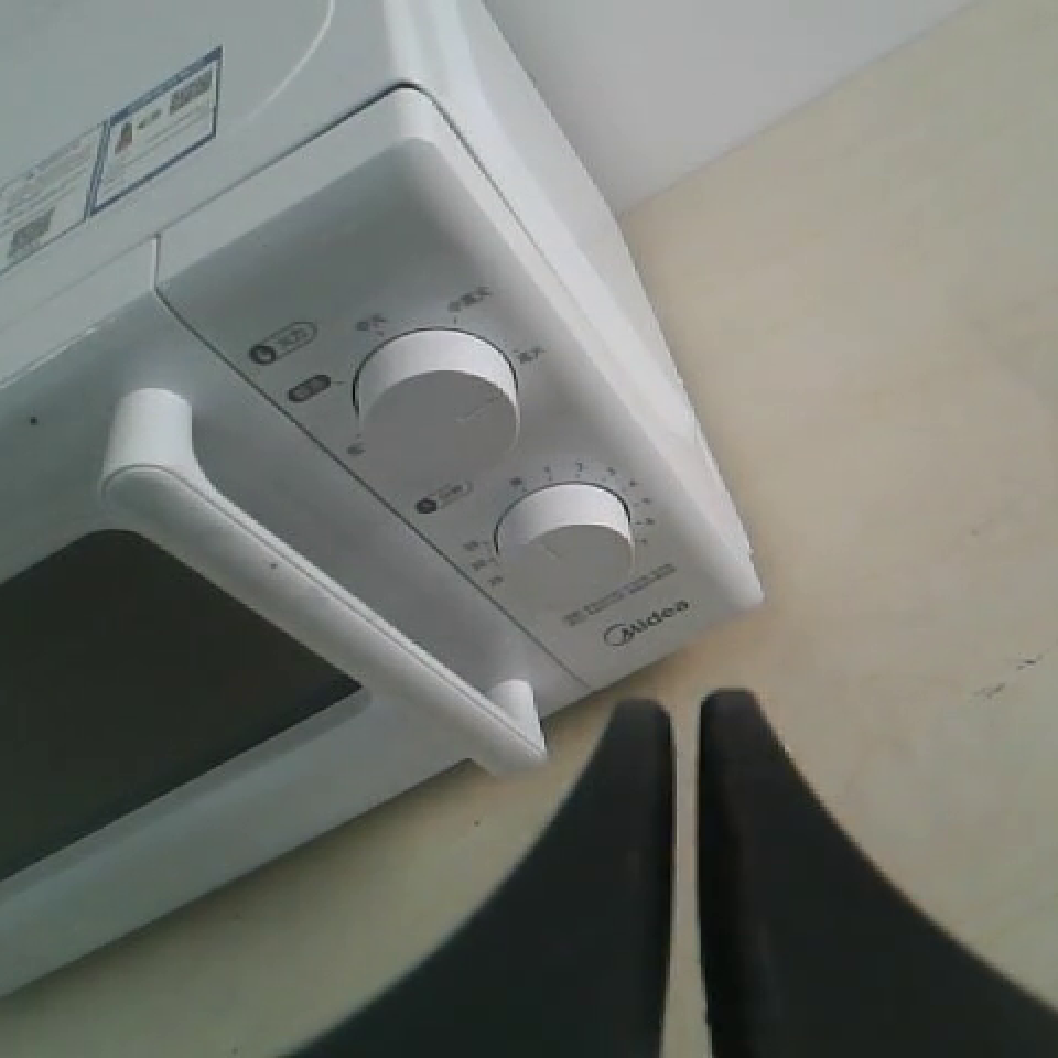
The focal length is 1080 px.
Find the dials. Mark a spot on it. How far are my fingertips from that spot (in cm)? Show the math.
Where the fingertips would meet: pixel (693, 790), depth ≈ 12.0 cm
Dials: pixel (439, 393), depth ≈ 29.6 cm
Ahead = object depth − fingertip depth = 29.6 − 12.0 = 17.6 cm
Right of the fingertips ≈ -6.7 cm
Down from the fingertips ≈ -5.9 cm
Total distance = √(ahead² + right² + down²) = √(17.6² + (-6.7)² + (-5.9)²) = 19.7 cm
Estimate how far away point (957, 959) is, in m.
0.070
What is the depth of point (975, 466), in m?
0.453
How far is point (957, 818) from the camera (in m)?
0.371
